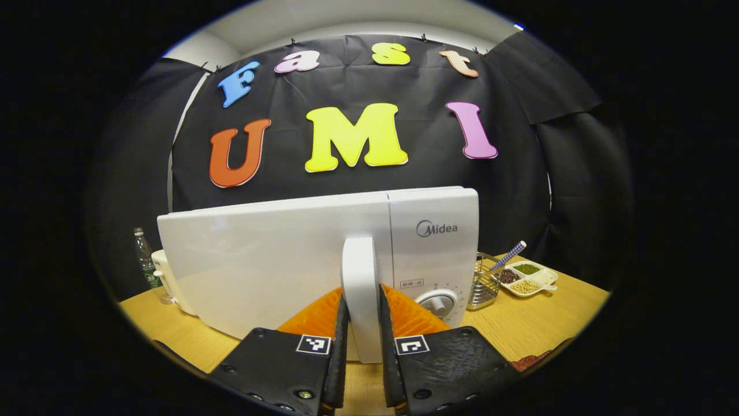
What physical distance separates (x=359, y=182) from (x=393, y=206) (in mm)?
476

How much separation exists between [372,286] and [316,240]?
2.19 inches

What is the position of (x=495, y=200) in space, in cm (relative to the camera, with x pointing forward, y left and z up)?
(60.0, -50.9, 4.7)

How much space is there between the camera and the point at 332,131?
58.6 cm

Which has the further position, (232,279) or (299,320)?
(232,279)

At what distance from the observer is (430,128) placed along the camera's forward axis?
0.59 m

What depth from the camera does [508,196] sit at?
1.976 ft

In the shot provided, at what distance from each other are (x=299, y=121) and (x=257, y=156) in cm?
21.7

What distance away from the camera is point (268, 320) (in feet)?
0.46

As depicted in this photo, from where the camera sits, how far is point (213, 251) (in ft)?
0.44

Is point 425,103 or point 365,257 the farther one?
point 425,103

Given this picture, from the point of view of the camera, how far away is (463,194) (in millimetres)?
127

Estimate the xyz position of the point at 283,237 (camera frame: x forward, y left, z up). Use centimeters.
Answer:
(13.1, 6.5, -2.3)

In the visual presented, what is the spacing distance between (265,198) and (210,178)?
30.4 centimetres

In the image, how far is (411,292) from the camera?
0.14 metres

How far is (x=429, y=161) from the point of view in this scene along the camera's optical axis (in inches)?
23.38

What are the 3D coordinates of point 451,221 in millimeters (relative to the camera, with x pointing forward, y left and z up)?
(128, -63, -8)

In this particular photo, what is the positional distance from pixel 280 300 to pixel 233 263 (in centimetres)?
6.0

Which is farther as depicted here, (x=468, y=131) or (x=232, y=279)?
(x=468, y=131)

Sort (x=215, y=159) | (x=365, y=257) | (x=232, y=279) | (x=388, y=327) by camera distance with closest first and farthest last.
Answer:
(x=388, y=327)
(x=365, y=257)
(x=232, y=279)
(x=215, y=159)

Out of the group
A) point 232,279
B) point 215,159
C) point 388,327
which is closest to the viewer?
point 388,327

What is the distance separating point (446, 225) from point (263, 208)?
5.63 inches

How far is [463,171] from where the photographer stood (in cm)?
59.5
